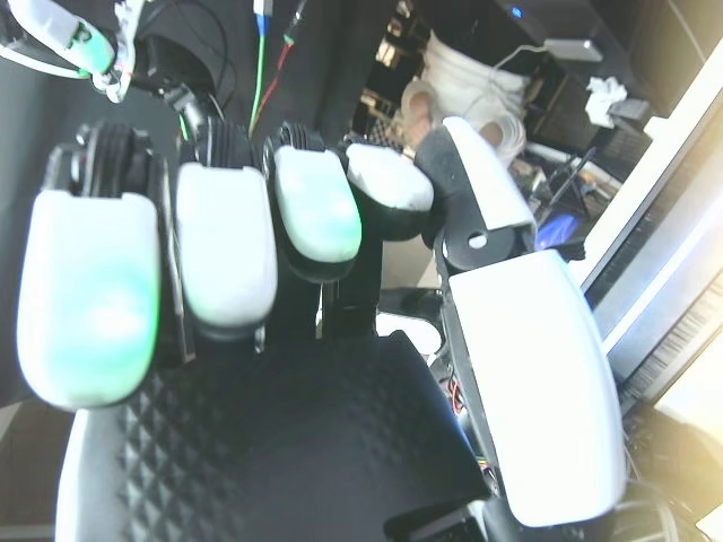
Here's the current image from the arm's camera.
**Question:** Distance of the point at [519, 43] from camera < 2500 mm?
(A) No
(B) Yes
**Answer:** (B)

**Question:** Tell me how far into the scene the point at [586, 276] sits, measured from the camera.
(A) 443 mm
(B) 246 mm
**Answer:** (A)

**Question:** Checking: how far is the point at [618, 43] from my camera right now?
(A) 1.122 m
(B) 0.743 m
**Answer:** (B)

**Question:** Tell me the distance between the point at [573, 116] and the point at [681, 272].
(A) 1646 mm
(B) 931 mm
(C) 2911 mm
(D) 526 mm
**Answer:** (A)

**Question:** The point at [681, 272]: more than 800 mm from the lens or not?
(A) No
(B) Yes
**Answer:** (A)

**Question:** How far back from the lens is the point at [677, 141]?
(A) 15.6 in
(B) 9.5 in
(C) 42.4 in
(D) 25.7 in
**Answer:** (A)

